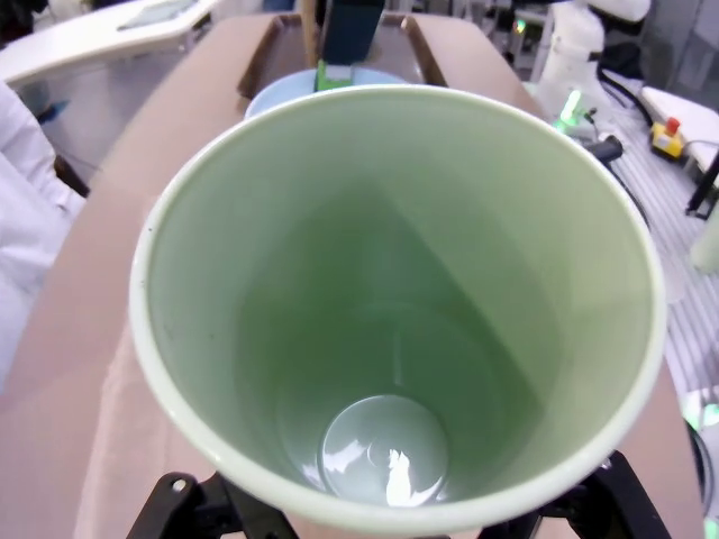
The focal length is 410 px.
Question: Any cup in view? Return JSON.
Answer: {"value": true}

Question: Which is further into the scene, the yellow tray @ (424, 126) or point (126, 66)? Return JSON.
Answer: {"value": null}

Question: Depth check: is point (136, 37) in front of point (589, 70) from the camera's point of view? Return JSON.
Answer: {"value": false}

